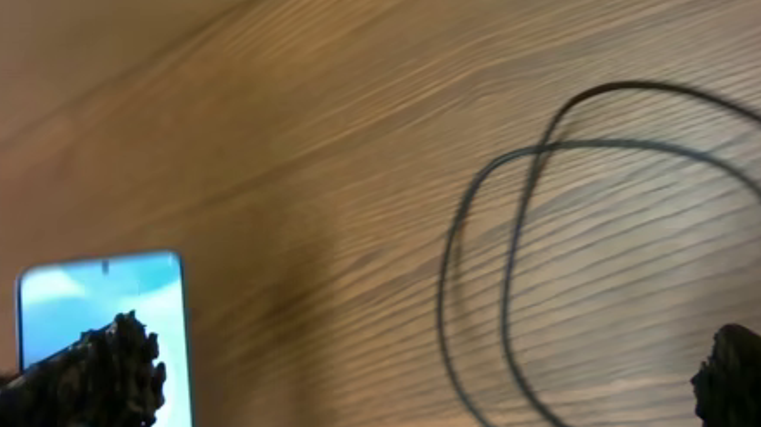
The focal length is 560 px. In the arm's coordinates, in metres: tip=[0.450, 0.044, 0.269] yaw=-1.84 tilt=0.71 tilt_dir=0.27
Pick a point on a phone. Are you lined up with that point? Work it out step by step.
Phone: pixel (73, 293)
Spot straight below the gripper: (623, 273)
Offset right in the image ≈ -0.247 m
Offset up in the image ≈ -0.009 m
Image right, in the arm's axes = (cos(yaw), sin(yaw)) = (cos(-1.84), sin(-1.84)) = (-0.266, -0.964)
Image up, in the arm's axes = (-sin(yaw), cos(yaw)) = (0.964, -0.266)
Move = offset right × image right + offset up × image up = -0.247 × (-0.266, -0.964) + (-0.009) × (0.964, -0.266) = (0.057, 0.241) m
Goal = tip + move = (0.450, 0.044) + (0.057, 0.241) = (0.507, 0.285) m
Distance to move = √(0.057² + 0.241²) = 0.248 m
Lined up (within 0.02 m)? 0.248 ≥ 0.02, so no
